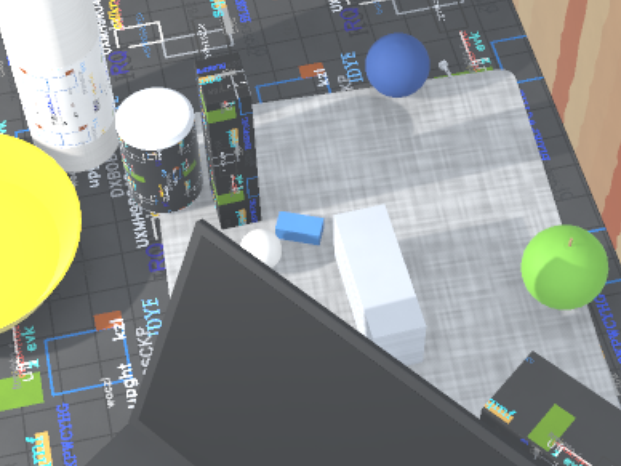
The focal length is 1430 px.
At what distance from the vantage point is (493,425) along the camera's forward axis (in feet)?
3.456

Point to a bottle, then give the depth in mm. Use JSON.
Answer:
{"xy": [53, 39], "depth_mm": 1263}

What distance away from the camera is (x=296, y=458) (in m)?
1.147

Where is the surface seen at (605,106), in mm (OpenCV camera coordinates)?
(393, -168, 1922)

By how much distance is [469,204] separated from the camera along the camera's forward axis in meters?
1.391

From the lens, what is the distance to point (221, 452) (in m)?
1.195

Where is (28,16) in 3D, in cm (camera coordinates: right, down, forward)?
(-24.5, -18.8, 123.6)

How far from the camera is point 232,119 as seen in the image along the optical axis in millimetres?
1246

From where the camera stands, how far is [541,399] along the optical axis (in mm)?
1052

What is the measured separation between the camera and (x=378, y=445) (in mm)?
1095

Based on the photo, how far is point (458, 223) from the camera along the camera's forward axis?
54.26 inches

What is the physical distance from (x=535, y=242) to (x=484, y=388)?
5.48 inches

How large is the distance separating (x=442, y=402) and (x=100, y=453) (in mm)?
343
